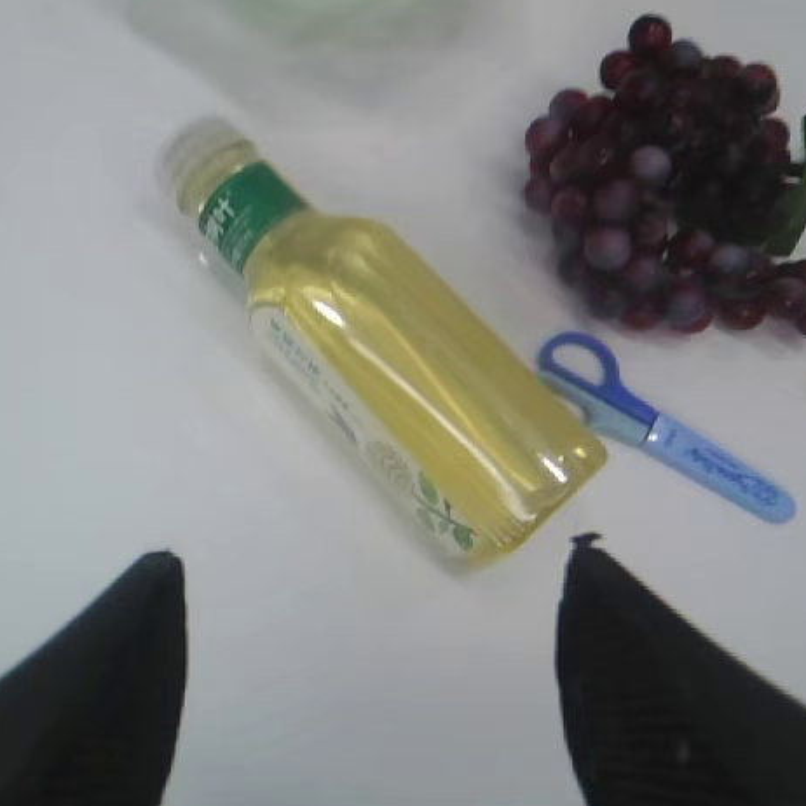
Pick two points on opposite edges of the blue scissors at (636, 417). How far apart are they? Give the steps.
Actual size ≈ 11.2 cm
Endpoints: (546, 344), (757, 515)
Apparent size = √((757 − 546)² + (515 − 344)²) = 272 px
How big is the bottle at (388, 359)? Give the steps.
Actual size ≈ 20.2 cm
Endpoints: (175, 138), (543, 520)
Apparent size = √((543 − 175)² + (520 − 138)²) = 530 px
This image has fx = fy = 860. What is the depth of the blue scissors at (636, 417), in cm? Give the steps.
Depth = focal length × actual size / apparent size = 860 × 11.2 / 272 = 35.4 cm
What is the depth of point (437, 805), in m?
0.302
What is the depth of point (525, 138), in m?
0.380
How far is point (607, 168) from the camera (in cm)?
34.8
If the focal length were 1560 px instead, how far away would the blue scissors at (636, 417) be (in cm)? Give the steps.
Depth = focal length × actual size / apparent size = 1560 × 11.2 / 272 = 64.2 cm
